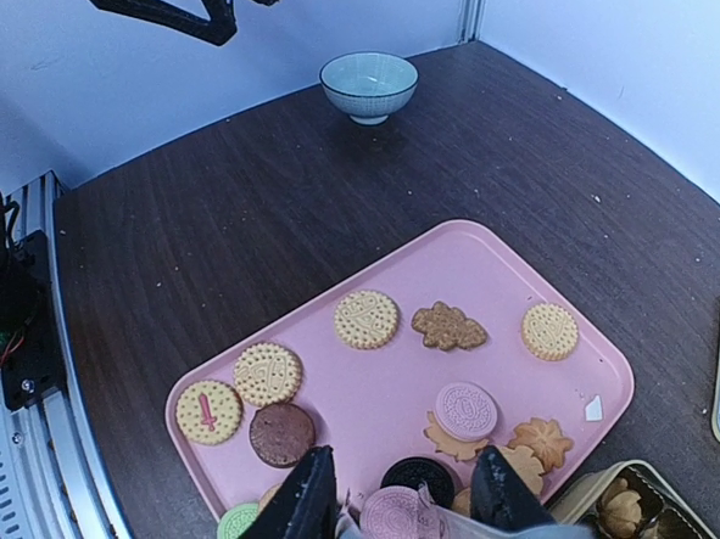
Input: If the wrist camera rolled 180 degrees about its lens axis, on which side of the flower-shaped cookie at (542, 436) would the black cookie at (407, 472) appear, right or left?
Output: right
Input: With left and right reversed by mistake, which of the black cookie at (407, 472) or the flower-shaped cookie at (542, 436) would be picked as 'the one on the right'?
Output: the black cookie
